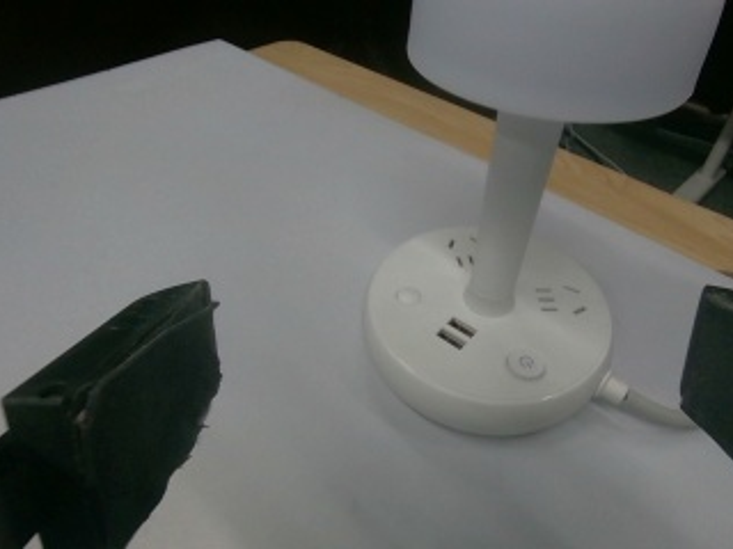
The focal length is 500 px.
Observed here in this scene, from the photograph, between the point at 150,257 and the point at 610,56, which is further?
the point at 150,257

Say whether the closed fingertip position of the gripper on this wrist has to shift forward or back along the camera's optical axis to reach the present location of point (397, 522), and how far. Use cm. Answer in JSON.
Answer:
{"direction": "forward", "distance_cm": 7.7}

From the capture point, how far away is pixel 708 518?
7.31 inches

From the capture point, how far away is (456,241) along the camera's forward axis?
26.3 cm

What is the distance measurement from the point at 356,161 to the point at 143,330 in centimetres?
31.9

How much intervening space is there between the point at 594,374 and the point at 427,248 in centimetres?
10.2

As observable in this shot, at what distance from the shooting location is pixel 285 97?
0.46m

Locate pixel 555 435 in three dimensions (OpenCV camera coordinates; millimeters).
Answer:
(83, 71, 213)

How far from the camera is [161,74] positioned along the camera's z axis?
0.49 meters

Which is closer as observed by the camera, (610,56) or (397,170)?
(610,56)

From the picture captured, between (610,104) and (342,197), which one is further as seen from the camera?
(342,197)

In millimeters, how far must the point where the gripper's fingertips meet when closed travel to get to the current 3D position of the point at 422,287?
127

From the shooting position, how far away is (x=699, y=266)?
0.29 m

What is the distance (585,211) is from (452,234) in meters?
0.12

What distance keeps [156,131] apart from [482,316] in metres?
0.32

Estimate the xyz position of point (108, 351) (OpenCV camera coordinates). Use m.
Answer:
(-0.034, 0.010, 0.068)

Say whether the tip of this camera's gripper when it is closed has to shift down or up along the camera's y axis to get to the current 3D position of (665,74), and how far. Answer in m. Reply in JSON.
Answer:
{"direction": "up", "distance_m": 0.060}

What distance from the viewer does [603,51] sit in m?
0.12

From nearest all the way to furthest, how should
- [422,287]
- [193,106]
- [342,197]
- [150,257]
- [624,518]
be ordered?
[624,518], [422,287], [150,257], [342,197], [193,106]

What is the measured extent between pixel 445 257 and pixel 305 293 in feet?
0.26

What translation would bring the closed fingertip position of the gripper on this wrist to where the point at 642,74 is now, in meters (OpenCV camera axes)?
(0.053, -0.059, 0.008)

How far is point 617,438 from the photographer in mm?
211

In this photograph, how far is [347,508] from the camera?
19.3 cm

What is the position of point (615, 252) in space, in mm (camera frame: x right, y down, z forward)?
(156, -14, 302)

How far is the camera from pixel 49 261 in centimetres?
29.7

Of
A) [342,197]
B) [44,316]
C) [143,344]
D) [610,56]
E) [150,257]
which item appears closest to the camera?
[143,344]

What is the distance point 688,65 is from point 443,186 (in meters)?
0.23
